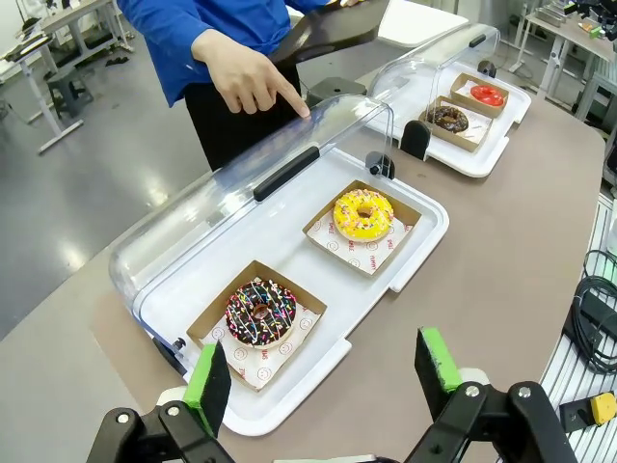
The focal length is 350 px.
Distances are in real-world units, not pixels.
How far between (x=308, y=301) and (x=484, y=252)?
299 mm

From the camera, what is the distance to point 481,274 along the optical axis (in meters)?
0.498

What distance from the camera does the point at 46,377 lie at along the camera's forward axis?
122.9cm

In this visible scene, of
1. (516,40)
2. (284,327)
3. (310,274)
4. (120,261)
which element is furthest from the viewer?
(516,40)

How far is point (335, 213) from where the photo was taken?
54.0 cm

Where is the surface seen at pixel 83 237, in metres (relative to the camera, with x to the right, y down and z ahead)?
(-1.332, 0.007, 1.776)

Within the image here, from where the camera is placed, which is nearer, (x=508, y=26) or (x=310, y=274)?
(x=310, y=274)

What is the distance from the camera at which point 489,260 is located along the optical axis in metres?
0.510

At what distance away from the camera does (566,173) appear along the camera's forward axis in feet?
2.060

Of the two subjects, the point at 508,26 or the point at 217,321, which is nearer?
the point at 217,321

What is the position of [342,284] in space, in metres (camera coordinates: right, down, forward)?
(0.050, 0.068, 0.496)

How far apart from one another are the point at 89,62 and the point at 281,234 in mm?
4648

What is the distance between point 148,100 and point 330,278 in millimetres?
2809

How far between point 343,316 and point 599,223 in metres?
0.794

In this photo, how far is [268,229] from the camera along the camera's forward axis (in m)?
0.563

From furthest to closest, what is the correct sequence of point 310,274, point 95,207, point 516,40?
1. point 516,40
2. point 95,207
3. point 310,274

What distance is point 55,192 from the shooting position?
202.1 centimetres

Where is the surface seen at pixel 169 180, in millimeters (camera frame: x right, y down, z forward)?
(-849, -340, 2004)

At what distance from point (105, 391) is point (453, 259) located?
143.7cm

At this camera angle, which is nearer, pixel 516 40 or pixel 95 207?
pixel 95 207

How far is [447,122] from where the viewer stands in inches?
26.79

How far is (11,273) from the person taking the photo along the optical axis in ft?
5.310

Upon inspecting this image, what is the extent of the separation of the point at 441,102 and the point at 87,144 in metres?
2.650
